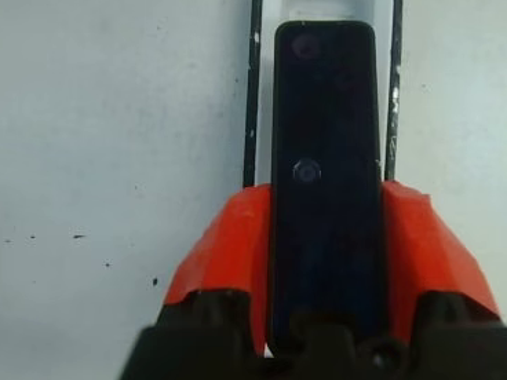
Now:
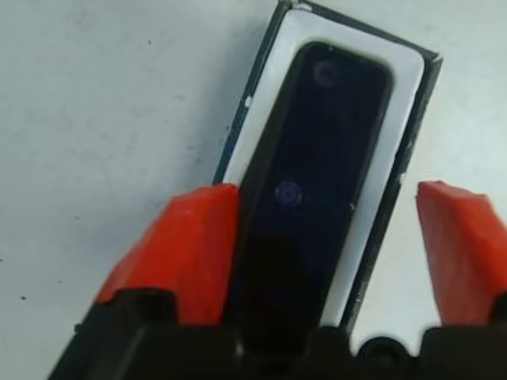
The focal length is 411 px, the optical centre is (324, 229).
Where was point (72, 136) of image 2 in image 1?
[117, 121]
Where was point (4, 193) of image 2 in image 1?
[75, 180]
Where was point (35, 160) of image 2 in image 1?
[93, 147]
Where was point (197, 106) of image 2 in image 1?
[209, 69]
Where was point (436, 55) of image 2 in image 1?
out of view
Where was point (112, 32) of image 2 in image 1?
[128, 29]
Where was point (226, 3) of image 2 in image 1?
out of view
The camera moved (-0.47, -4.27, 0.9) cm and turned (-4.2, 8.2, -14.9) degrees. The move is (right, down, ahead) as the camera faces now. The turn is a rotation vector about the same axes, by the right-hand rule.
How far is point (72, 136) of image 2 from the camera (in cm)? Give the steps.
In image 1: (117, 121)
Lens distortion: small
Without the rotation = (117, 121) rotated by (4.2, -8.2, 14.9) degrees = (75, 14)
Shift in y = 14 - 136 = -122 px
Pixels from centre = 14 - 229 = -215 px
Depth = (focal length · move down - pixels from centre · move ahead) / shift = (411 · (-4.27) - (-215) · 0.9) / (-122) = (-1754.97 - (-193.5)) / (-122) = -1561.47 / (-122) = 12.8 cm
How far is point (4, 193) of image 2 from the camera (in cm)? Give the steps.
In image 1: (75, 180)
Lens distortion: small
Without the rotation = (75, 180) rotated by (4.2, -8.2, 14.9) degrees = (10, 64)
Shift in y = 64 - 193 = -129 px
Pixels from centre = 64 - 229 = -165 px
Depth = (focal length · move down - pixels from centre · move ahead) / shift = (411 · (-4.27) - (-165) · 0.9) / (-129) = (-1754.97 - (-148.5)) / (-129) = -1606.47 / (-129) = 12.5 cm
